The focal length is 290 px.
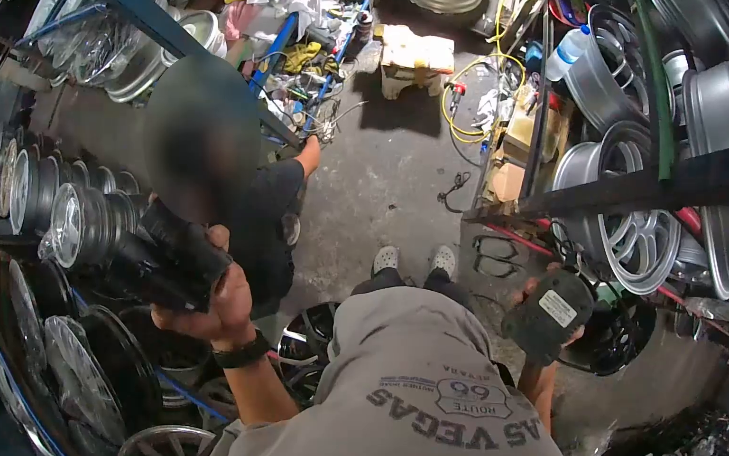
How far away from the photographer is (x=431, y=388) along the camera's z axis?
0.273 meters

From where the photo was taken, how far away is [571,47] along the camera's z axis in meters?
0.555

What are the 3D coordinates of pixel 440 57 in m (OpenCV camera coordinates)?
(0.325, -0.705, 1.035)

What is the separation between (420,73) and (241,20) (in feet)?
2.486

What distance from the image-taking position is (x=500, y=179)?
903 mm

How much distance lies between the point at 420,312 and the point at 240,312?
0.334 m

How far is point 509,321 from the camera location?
0.320 m

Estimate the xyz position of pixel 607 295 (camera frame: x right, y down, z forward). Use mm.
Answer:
(978, 286, 840)

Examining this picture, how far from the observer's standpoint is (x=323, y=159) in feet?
4.389

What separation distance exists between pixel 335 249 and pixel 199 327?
1.066 meters

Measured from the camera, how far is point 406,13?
1214 millimetres

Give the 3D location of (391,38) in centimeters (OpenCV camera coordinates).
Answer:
(12.3, -79.9, 104.3)

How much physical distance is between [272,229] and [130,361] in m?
0.722

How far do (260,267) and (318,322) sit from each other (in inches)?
15.01

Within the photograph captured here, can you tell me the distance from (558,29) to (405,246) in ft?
3.702

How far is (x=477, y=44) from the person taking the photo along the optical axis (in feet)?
3.938

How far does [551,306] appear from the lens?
0.289m

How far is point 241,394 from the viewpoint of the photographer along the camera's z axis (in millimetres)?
311
